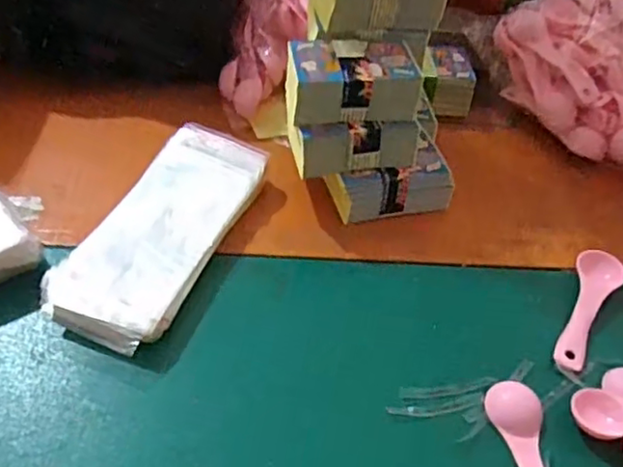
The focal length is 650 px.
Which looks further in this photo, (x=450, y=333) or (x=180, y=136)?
(x=180, y=136)

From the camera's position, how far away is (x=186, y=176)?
500mm

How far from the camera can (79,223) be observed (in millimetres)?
497

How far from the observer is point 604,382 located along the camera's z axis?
1.442 feet

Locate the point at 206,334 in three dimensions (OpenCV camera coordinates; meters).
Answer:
(-0.070, 0.068, 0.437)

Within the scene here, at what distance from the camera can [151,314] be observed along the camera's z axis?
1.375 feet

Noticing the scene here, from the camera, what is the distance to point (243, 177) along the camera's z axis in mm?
506

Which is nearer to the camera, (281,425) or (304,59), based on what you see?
(281,425)

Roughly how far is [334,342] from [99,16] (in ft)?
1.165

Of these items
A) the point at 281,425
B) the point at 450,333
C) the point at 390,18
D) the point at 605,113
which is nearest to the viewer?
the point at 281,425

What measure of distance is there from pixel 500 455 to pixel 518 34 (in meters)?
0.398

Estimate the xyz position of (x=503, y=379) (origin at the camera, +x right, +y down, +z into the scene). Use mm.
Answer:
(128, 97, 433)

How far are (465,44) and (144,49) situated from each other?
0.307 metres

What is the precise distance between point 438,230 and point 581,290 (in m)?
0.115

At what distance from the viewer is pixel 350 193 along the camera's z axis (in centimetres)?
50.8

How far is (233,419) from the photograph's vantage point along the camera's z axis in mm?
414

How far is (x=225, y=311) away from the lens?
17.69 inches

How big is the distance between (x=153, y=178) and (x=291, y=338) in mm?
164

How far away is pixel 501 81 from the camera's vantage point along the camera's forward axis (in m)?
0.645

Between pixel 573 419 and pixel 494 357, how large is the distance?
0.062 m

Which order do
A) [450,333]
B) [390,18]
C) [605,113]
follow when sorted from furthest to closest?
[605,113]
[390,18]
[450,333]

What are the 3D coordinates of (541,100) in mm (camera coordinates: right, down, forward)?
(216, -124, 610)

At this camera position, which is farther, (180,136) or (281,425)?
(180,136)
